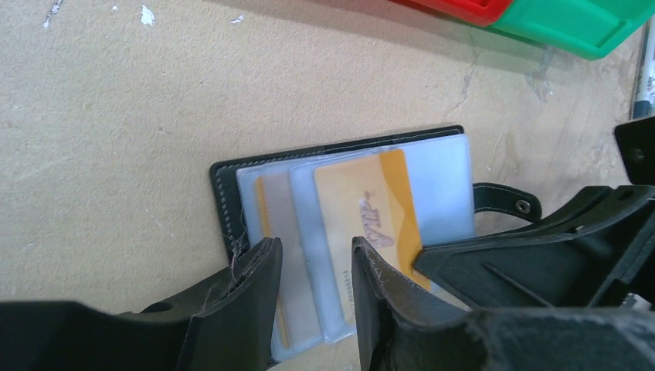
Right now, the gold-tan VIP card near x=362, y=185 is 4.4 cm from the gripper tips.
